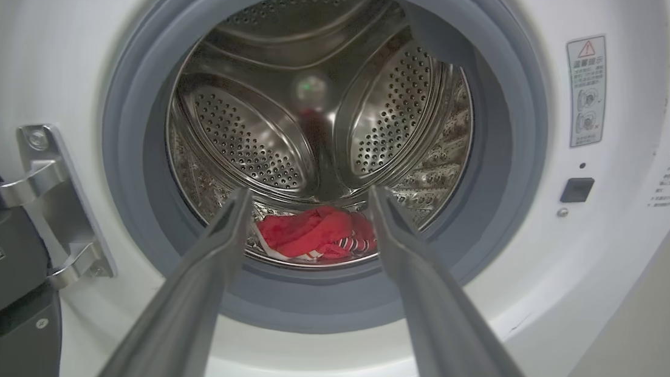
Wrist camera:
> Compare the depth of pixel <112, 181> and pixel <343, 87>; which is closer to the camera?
Pixel <112, 181>.
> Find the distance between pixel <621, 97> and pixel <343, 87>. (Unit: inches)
16.6 inches.
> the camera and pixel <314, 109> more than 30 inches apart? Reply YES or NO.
NO.
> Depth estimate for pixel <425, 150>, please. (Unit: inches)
24.4 inches.
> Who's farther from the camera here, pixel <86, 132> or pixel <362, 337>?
Pixel <362, 337>.
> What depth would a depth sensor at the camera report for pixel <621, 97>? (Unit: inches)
8.5 inches.
